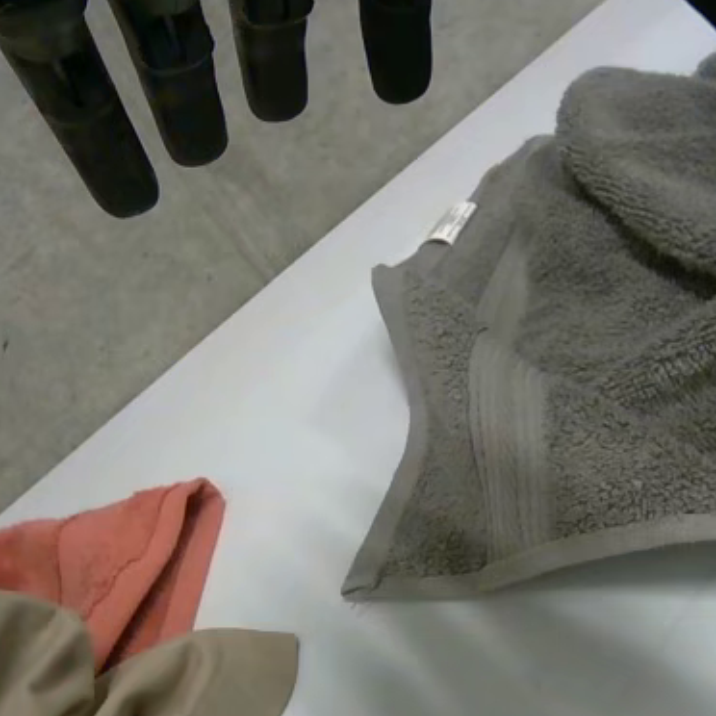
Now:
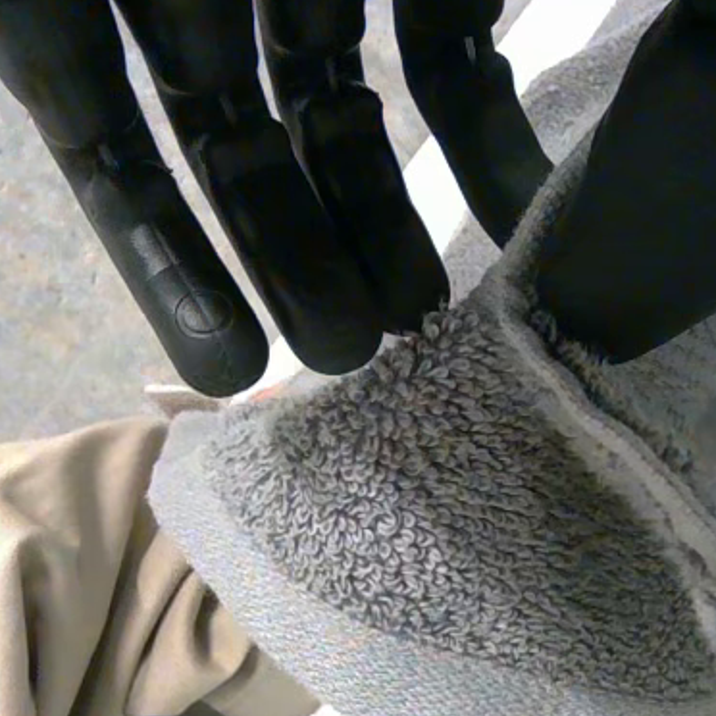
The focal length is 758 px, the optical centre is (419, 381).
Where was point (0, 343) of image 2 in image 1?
out of view
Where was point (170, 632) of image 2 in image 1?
out of view
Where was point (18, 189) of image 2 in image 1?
out of view
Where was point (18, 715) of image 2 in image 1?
out of view
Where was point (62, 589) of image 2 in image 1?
out of view
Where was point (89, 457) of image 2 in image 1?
out of view
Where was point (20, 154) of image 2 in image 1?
out of view
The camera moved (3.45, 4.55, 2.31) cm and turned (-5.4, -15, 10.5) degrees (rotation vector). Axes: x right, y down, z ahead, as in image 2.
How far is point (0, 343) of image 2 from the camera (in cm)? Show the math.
Same point in image 1: out of view, so can't triangulate
Depth by eye ≈ 60.2 cm
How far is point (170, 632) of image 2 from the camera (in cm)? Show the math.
Same point in image 1: out of view, so can't triangulate
Depth by eye ≈ 22.0 cm
